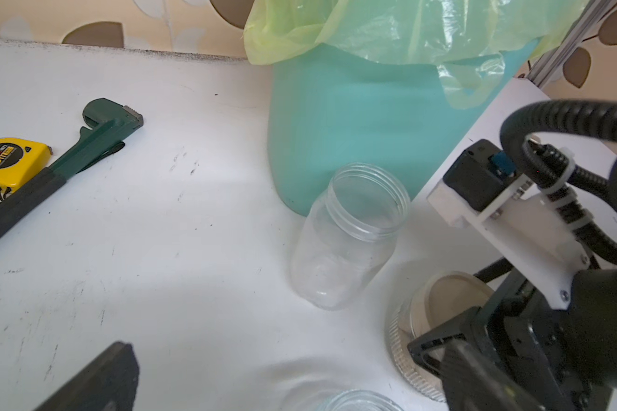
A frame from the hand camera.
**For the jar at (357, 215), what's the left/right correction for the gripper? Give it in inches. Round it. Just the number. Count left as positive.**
-2

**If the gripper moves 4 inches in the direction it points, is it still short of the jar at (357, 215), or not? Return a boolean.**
true

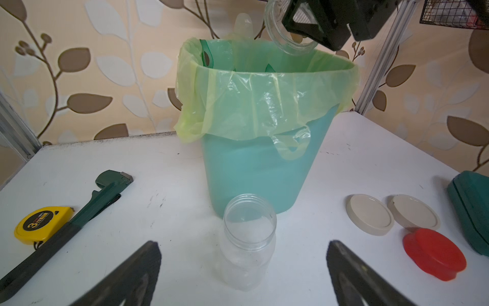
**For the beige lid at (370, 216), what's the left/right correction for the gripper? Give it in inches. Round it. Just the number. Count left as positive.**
-10

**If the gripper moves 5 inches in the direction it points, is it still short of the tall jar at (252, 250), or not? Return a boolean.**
false

